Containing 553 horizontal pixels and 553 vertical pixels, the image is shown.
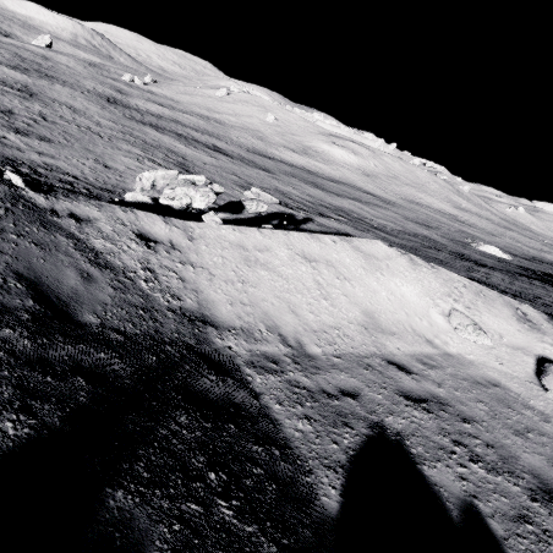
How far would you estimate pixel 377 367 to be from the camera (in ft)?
25.6

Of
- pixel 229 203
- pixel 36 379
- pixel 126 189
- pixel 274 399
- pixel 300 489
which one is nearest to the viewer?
pixel 36 379

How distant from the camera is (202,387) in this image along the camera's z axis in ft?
16.9

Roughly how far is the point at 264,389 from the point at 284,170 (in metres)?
64.2

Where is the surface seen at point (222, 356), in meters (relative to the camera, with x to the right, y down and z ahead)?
(-0.89, 1.28, 6.25)

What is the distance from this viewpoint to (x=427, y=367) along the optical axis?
8.54 metres

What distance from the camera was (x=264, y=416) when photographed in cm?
533

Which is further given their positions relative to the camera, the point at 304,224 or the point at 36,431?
the point at 304,224

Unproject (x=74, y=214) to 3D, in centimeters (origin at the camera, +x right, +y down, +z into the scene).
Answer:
(-391, -119, 719)

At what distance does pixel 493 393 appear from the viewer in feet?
27.7

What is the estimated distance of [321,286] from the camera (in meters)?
9.43

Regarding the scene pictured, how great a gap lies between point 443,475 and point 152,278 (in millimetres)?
5372

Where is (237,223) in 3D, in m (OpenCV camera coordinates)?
(-2.82, -3.82, 27.69)

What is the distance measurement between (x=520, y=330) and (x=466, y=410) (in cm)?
468

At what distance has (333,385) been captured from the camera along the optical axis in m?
6.66

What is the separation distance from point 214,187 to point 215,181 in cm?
2893

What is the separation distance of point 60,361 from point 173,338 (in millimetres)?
1968

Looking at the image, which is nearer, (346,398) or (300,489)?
(300,489)

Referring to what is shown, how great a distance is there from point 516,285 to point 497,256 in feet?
86.5

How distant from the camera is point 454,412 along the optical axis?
7170mm

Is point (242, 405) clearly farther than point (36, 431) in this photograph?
Yes

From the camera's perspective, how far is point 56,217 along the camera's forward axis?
6.89 m

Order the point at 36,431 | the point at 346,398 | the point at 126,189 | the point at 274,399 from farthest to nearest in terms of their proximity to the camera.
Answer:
the point at 126,189, the point at 346,398, the point at 274,399, the point at 36,431
